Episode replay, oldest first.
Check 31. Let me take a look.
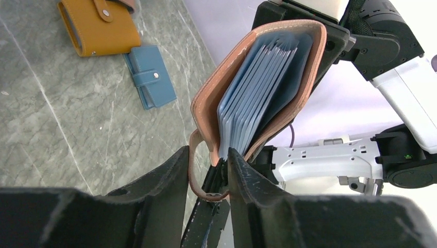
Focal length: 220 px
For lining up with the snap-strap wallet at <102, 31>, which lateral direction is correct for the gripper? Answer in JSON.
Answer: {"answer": "left"}
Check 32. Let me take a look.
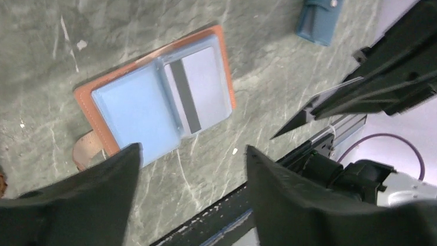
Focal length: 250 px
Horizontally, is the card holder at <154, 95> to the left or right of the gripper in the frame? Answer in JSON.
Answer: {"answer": "left"}
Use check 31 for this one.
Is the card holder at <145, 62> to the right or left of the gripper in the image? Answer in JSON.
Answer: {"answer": "left"}
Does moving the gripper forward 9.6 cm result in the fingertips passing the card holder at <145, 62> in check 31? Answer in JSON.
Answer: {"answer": false}
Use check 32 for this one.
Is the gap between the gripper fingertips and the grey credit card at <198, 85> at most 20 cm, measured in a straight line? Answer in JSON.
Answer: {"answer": true}
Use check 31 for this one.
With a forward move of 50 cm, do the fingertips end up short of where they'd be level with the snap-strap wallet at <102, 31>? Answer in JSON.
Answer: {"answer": false}
